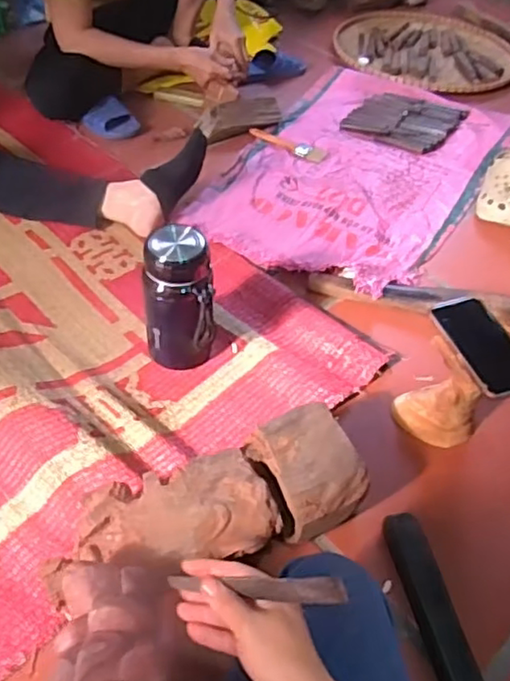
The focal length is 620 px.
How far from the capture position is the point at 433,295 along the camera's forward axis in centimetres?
101.6

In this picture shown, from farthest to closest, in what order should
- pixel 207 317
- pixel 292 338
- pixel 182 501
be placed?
pixel 292 338
pixel 207 317
pixel 182 501

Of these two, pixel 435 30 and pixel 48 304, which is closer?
pixel 48 304

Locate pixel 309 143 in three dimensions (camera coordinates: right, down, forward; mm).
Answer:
(119, -433, 1369)

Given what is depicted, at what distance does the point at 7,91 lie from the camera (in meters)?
1.419

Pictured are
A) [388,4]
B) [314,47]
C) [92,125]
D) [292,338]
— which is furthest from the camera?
[388,4]

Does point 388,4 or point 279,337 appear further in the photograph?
point 388,4

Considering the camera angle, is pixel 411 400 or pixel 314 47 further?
pixel 314 47

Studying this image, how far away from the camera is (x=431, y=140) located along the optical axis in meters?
1.364

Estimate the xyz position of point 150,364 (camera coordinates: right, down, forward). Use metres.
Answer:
(-0.158, 0.036, 0.944)

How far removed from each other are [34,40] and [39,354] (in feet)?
3.518

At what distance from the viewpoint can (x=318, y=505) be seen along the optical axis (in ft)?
2.360

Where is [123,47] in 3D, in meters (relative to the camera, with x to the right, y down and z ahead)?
(-0.288, -0.642, 1.355)

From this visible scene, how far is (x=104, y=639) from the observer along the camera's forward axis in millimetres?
560

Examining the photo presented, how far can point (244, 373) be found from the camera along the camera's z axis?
3.108ft

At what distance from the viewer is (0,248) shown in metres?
1.094

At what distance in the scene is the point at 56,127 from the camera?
1.327 m

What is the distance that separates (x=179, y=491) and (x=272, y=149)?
2.821 feet

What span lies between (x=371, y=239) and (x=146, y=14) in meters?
0.828

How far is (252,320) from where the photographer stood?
40.12 inches

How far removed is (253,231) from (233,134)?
0.320 meters

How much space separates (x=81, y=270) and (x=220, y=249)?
0.244 m

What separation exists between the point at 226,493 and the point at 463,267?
65.6 centimetres
